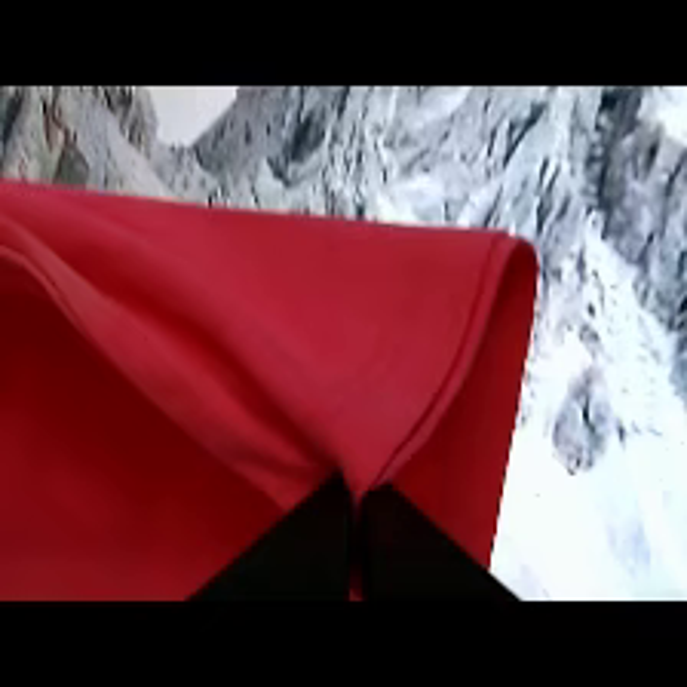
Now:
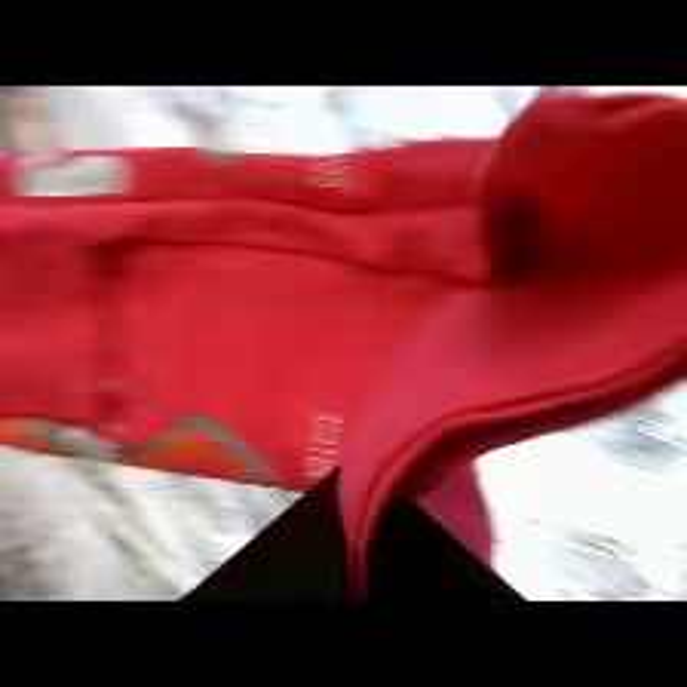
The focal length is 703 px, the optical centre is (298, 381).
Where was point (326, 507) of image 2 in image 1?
on the gripper
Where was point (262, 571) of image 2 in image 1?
on the gripper
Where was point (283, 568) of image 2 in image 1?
on the gripper
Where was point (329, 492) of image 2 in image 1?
on the gripper
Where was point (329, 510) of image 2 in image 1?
on the gripper
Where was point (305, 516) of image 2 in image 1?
on the gripper
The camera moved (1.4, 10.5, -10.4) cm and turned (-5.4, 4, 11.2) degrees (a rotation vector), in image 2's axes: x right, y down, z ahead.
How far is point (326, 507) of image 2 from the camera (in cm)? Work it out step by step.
In image 1: it moves with the camera, so can't triangulate
Depth by eye: about 14.0 cm
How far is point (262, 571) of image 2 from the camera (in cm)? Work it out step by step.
In image 1: it moves with the camera, so can't triangulate
Depth by eye: about 11.2 cm
